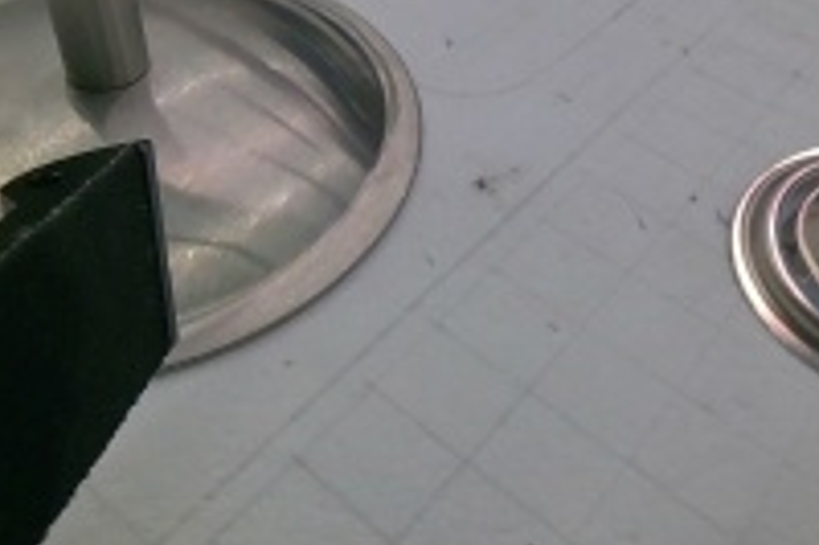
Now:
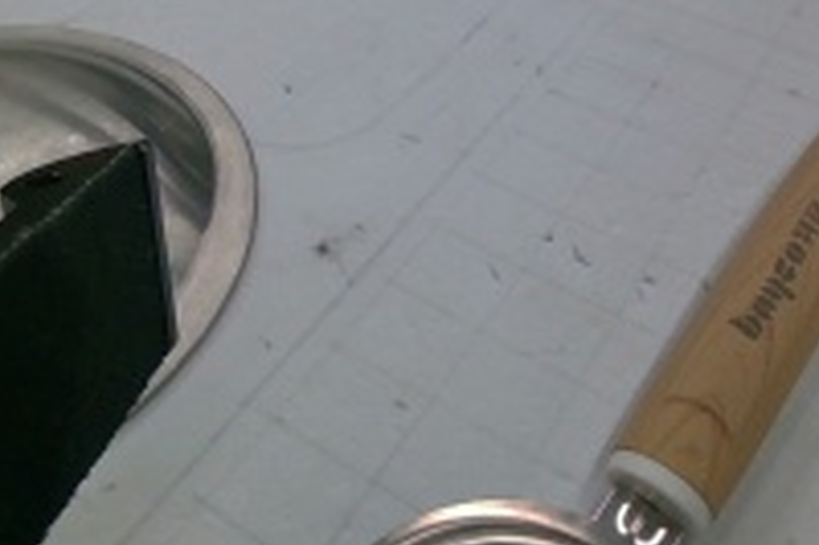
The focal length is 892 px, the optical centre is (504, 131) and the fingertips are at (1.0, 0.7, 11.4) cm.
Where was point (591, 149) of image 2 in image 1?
[734, 125]
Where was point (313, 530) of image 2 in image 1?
[472, 424]
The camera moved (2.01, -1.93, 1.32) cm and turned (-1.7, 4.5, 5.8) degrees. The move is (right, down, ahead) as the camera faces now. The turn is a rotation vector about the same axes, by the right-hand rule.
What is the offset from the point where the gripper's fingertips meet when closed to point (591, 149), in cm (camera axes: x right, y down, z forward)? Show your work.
Same point in image 1: (734, 125)
Lens distortion: small
Corrected for the turn = (734, 125) rotated by (1.7, -4.5, -5.8) degrees = (658, 80)
Disparity in y = 80 - 149 = -69 px
Pixels from centre = 80 - 131 = -51 px
Depth = (focal length · move down - pixels from centre · move ahead) / disparity = (892 · (-1.93) - (-51) · 1.32) / (-69) = (-1721.56 - (-67.32)) / (-69) = -1654.24 / (-69) = 24.0 cm
Right of the camera = (x - centre x) · depth / focal length = (591 - 504) · 24.0 / 892 = 2.3 cm
Down from the camera = (y - centre y) · depth / focal length = (149 - 131) · 24.0 / 892 = 0.5 cm
From the fingertips = (right, down, depth) - fingertips = (2.3, 0.5, 24.0) - (1.0, 0.7, 11.4) = (1.3, -0.2, 12.6) cm
Between the fingers? no
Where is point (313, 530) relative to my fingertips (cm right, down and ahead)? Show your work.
Same point in image 1: (472, 424)
Lens distortion: small
Corrected for the turn = (472, 424) rotated by (1.7, -4.5, -5.8) degrees = (431, 402)
Disparity in y = 402 - 530 = -128 px
Pixels from centre = 402 - 131 = 271 px
Depth = (focal length · move down - pixels from centre · move ahead) / disparity = (892 · (-1.93) - 271 · 1.32) / (-128) = (-1721.56 - 357.72) / (-128) = -2079.28 / (-128) = 16.2 cm
Right of the camera = (x - centre x) · depth / focal length = (313 - 504) · 16.2 / 892 = -3.5 cm
Down from the camera = (y - centre y) · depth / focal length = (530 - 131) · 16.2 / 892 = 7.2 cm
From the fingertips = (right, down, depth) - fingertips = (-3.5, 7.2, 16.2) - (1.0, 0.7, 11.4) = (-4.5, 6.5, 4.8) cm
Between the fingers? no
